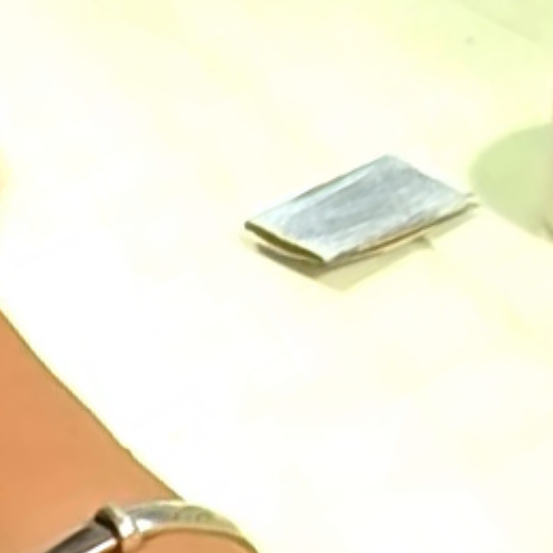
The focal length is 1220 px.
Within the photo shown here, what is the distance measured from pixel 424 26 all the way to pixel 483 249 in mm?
228

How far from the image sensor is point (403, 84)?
55.8 cm

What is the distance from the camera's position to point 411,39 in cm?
58.1

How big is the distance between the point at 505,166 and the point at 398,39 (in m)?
0.176

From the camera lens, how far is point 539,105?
47.8 cm

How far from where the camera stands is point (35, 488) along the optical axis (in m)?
0.130

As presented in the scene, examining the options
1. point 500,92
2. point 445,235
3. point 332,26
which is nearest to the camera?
point 445,235

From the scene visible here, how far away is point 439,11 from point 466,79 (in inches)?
3.34

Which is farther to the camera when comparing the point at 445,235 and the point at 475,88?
the point at 475,88

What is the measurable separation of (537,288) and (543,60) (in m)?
0.158

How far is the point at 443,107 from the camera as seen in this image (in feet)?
1.738

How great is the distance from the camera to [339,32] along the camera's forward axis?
0.613 m

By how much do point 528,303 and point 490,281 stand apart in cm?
1.6

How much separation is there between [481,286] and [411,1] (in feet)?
0.971

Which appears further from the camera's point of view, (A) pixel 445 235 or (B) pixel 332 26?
(B) pixel 332 26

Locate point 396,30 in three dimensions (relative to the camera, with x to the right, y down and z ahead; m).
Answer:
(0.058, -0.117, 0.595)

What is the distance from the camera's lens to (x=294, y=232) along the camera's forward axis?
0.385 meters

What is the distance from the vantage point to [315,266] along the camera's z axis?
1.250ft

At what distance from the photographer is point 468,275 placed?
0.380 meters

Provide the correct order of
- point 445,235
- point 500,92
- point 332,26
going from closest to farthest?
point 445,235, point 500,92, point 332,26

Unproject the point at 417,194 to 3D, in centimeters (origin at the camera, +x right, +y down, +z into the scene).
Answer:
(4.7, -2.7, 41.0)

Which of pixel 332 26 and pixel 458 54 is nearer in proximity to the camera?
pixel 458 54

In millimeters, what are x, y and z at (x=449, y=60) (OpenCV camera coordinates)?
(78, -96, 550)
